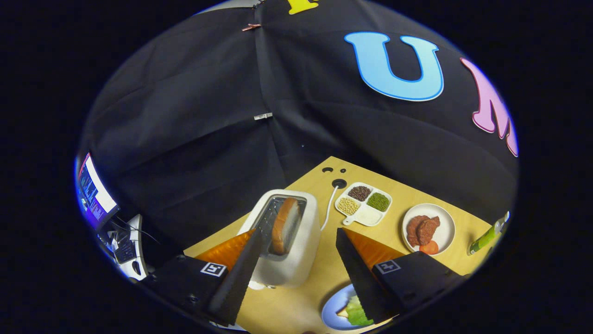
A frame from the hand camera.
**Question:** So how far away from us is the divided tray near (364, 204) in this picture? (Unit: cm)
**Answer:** 42.2 centimeters

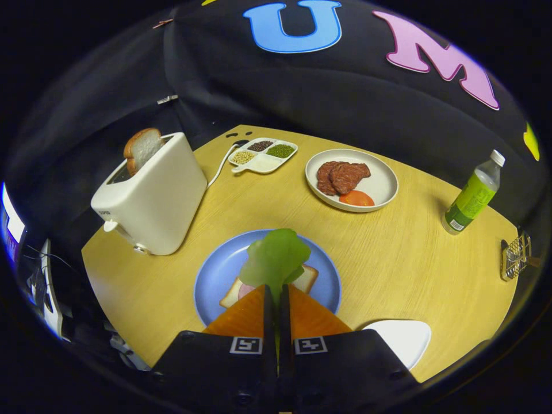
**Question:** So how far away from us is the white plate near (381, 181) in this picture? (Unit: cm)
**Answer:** 37.4 centimeters

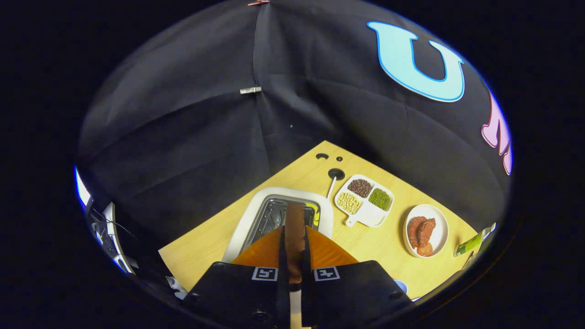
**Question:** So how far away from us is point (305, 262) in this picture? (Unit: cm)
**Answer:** 8.0 centimeters

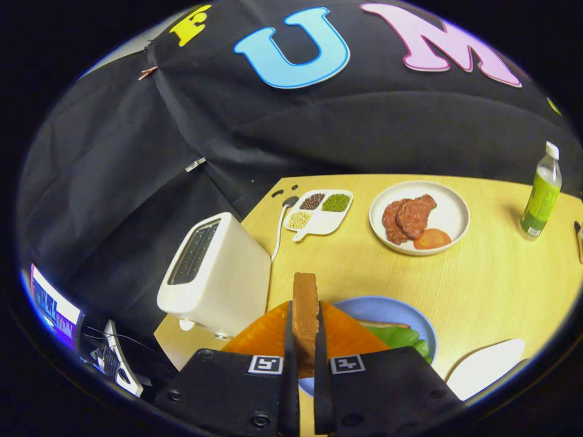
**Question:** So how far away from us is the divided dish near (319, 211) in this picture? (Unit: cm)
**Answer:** 47.9 centimeters

